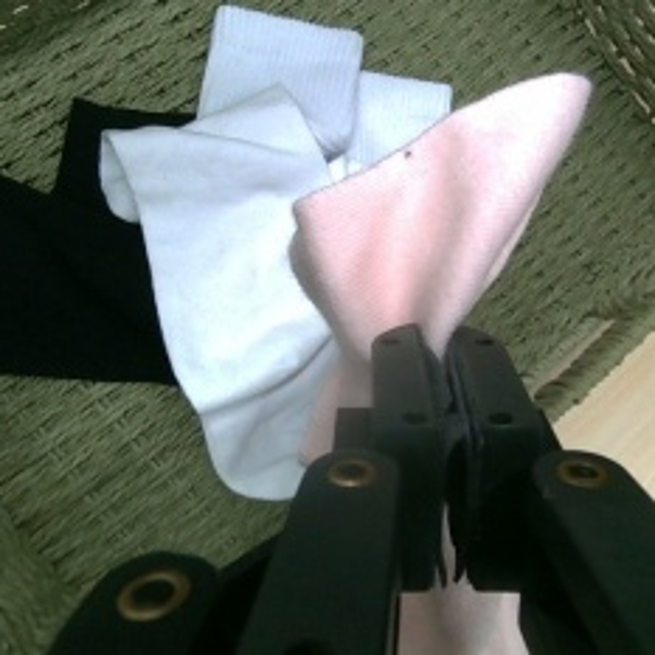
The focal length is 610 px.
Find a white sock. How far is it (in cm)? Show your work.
Pixel: (268, 49)
Edge pixels: (207, 67), (356, 98)
Size in pixels = √((356 − 207)² + (98 − 67)²) = 152 px
True size ≈ 6.9 cm
Distance from the camera = focal length × true size / size in pixels = 610 × 6.9 / 152 = 27.7 cm
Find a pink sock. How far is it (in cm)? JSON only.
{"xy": [409, 231], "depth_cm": 12.2}
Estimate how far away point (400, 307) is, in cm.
12.5
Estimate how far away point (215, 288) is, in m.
0.239
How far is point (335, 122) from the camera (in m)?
0.274
